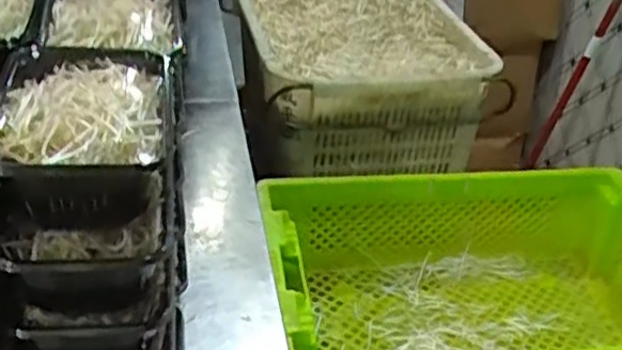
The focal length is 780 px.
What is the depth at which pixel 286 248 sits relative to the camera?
1.053 meters

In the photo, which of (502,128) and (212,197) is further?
(502,128)

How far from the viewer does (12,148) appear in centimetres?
52.8

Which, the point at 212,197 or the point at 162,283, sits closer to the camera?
the point at 162,283

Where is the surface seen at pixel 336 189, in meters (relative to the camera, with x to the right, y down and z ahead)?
(0.037, 0.021, 1.146)

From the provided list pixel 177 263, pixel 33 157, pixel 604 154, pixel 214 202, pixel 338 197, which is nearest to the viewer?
pixel 33 157

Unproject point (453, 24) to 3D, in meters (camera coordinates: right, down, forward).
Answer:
(0.255, -0.270, 1.384)

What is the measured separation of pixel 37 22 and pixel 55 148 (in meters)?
0.206

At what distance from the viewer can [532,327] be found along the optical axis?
119.1cm

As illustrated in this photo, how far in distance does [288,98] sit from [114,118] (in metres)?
0.705

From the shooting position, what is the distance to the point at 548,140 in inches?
81.41

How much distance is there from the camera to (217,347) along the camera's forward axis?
808 millimetres

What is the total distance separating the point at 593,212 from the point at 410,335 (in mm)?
393

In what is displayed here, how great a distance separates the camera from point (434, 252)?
50.40 inches

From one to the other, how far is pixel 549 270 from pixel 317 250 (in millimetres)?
407

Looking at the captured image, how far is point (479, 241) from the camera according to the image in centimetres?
128.7

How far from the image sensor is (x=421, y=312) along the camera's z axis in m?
1.207

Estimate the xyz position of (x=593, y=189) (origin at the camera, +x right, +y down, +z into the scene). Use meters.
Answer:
(0.467, 0.024, 1.261)

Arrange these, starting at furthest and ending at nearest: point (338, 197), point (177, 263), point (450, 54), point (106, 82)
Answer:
point (450, 54), point (338, 197), point (177, 263), point (106, 82)

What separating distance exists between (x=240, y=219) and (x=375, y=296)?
1.039 ft

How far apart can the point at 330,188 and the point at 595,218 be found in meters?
0.468

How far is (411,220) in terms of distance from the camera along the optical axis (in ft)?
4.023

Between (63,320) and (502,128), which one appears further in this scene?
(502,128)
